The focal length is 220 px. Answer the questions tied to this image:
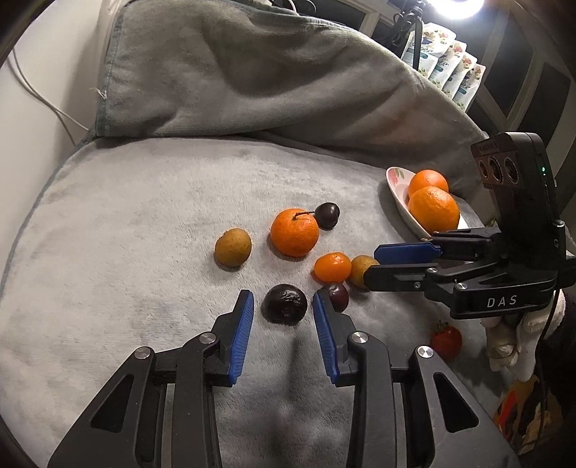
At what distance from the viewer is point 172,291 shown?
0.406 feet

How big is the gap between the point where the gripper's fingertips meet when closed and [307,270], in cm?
4.3

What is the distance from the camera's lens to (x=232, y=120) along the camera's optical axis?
0.773 ft

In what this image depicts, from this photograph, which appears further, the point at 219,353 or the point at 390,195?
the point at 390,195

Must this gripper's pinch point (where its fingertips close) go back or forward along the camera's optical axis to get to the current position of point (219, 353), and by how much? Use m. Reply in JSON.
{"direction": "back", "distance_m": 0.058}

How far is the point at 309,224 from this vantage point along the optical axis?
0.530 feet

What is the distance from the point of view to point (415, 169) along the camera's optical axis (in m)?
0.371

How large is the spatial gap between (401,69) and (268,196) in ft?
0.912

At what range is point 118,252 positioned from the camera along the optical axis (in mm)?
125

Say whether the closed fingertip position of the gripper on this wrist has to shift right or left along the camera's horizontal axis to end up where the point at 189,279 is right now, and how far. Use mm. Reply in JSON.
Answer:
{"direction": "left", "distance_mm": 61}

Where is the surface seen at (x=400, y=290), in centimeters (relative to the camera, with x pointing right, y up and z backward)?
(7.7, -3.4, -12.9)

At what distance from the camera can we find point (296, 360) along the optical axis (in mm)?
118

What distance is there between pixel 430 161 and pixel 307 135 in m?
0.273

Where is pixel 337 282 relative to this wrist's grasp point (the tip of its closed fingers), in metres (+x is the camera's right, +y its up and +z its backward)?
(0.040, 0.003, -0.027)

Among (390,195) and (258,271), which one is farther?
(390,195)

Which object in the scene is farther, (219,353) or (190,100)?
(190,100)

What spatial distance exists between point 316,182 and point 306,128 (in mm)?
96

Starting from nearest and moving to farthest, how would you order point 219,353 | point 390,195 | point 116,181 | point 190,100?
point 219,353, point 116,181, point 190,100, point 390,195

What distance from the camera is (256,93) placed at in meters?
0.230

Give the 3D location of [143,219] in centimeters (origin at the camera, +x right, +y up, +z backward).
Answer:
(-11.1, 1.5, -14.9)

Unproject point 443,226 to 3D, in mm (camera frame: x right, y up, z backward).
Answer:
(177, 14, -198)

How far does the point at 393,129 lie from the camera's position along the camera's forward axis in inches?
11.38

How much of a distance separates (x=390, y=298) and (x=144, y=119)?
320 millimetres

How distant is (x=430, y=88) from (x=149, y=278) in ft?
1.442

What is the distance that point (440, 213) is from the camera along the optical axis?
0.644 ft

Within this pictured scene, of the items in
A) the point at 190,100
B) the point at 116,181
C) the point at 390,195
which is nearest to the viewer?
the point at 116,181

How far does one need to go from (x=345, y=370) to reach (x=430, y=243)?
14.5 cm
